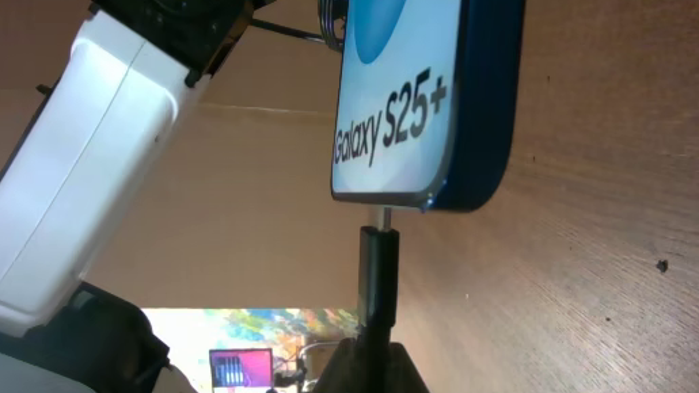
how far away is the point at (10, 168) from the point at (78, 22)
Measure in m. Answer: The Euclidean distance from the point at (78, 22) to the point at (10, 168) measures 0.560m.
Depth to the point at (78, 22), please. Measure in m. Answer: The distance from the camera to the point at (78, 22) is 0.684m.
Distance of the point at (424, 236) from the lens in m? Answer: The camera sees the point at (424, 236) at a depth of 0.547m.
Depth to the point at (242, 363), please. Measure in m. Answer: The point at (242, 363) lies at roughly 2.679m from the camera.
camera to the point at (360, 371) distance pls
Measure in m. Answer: The range from the camera to the point at (360, 371) is 0.076m.
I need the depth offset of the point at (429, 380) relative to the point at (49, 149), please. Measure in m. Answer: The camera's distance to the point at (429, 380) is greater than its distance to the point at (49, 149) by 0.283m.
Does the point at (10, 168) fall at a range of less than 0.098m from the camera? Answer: nope
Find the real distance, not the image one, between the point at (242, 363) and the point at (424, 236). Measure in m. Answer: The straight-line distance between the point at (242, 363) and the point at (424, 236) is 2.449m.
